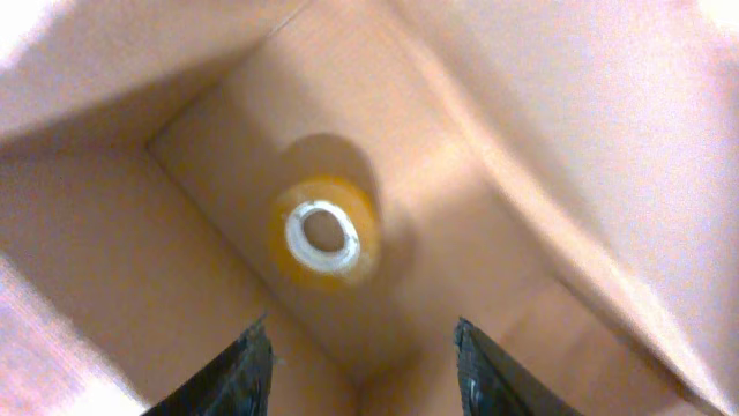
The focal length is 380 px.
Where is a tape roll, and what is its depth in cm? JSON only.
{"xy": [325, 265], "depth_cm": 20.0}
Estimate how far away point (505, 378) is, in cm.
6.6
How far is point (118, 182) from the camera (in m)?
0.16
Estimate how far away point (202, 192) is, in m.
0.19
